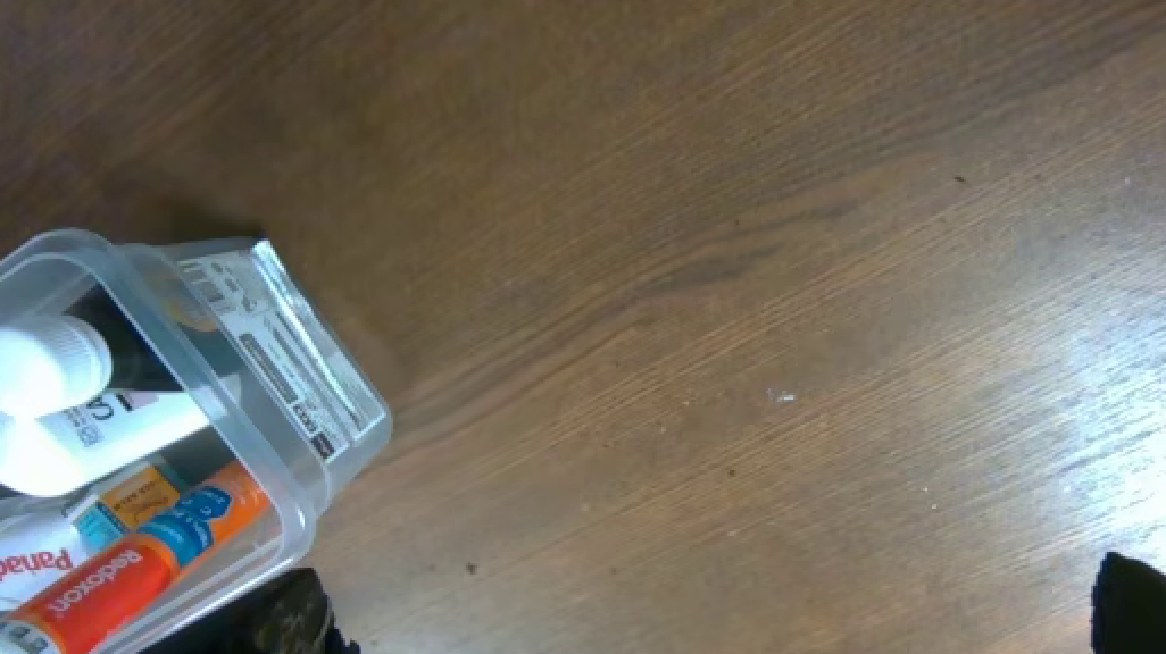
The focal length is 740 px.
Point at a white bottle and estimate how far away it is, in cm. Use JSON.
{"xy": [44, 455], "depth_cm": 24.9}
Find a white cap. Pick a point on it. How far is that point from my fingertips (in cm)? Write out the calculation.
Where the fingertips would meet: pixel (680, 610), depth ~ 9.5 cm
White cap: pixel (39, 362), depth ~ 22.3 cm
Forward = object depth - fingertip depth = 22.3 - 9.5 = 12.8 cm
Right of the fingertips ~ -19.6 cm
Down from the fingertips ~ -2.8 cm
Distance = sqrt(forward**2 + right**2 + down**2) = sqrt(12.8**2 + (-19.6)**2 + (-2.8)**2) = 23.6 cm
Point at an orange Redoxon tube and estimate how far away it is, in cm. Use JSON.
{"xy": [85, 607], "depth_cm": 25.7}
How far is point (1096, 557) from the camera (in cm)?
33.9
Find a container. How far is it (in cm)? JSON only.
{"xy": [217, 307], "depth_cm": 26.4}
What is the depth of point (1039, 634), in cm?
35.2
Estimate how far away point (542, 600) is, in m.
0.368
